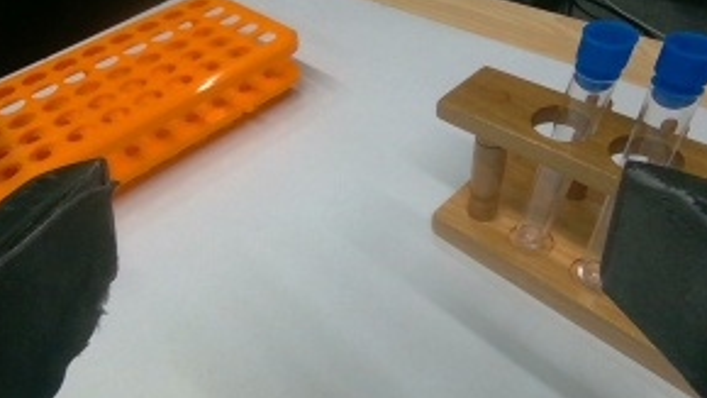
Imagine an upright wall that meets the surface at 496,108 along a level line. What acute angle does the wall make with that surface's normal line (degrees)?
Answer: 1
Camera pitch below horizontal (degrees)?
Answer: 46
